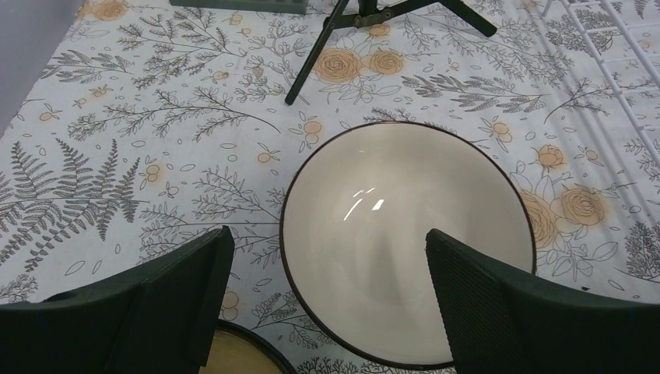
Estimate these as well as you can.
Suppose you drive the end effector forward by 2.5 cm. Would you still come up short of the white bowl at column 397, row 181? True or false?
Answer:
True.
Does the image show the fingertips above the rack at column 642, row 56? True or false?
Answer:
False.
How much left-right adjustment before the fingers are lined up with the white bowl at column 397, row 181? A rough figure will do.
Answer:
Right by 4 cm.
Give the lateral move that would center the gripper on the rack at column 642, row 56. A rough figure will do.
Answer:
Right by 24 cm.
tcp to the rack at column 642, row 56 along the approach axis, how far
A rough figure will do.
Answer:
About 16 cm.
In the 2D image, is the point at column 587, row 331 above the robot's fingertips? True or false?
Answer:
False.
